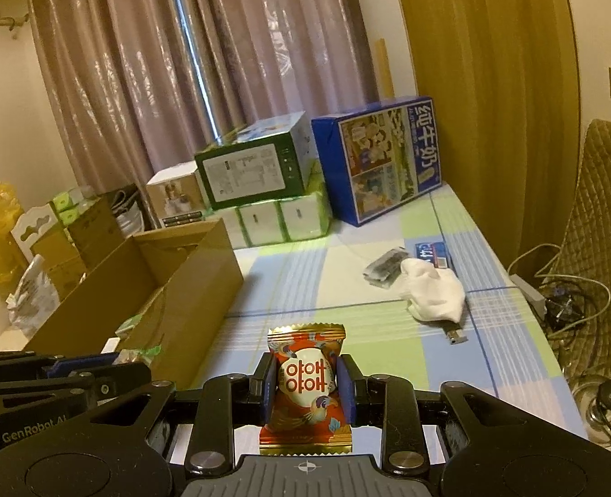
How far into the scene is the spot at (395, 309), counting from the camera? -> 18.3 in from the camera.
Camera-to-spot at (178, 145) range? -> I'd estimate 66.7 in.
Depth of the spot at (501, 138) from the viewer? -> Around 29.7 in.
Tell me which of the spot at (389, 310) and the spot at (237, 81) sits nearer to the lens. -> The closer one is the spot at (389, 310).
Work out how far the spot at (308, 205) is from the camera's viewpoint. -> Close to 26.0 in.
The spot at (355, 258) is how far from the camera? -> The camera is 23.7 in from the spot at (355, 258).
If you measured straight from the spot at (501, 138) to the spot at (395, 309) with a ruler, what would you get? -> Looks like 24.4 in.
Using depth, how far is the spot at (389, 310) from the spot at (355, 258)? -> Around 6.1 in, point to point.
